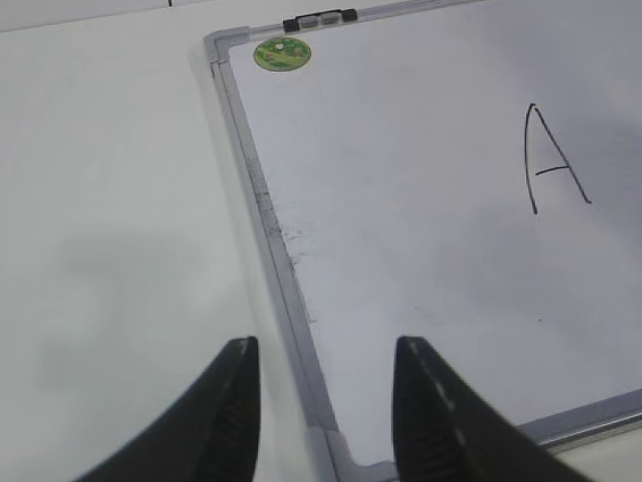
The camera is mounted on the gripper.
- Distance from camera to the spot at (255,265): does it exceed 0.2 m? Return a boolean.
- true
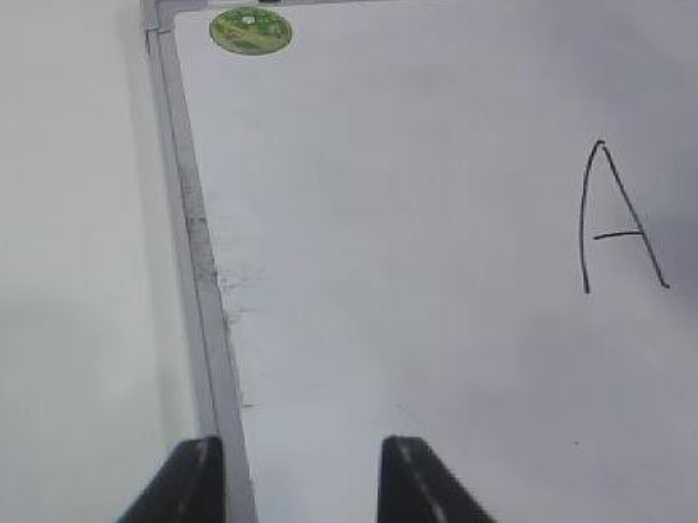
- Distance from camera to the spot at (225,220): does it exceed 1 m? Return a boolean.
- false
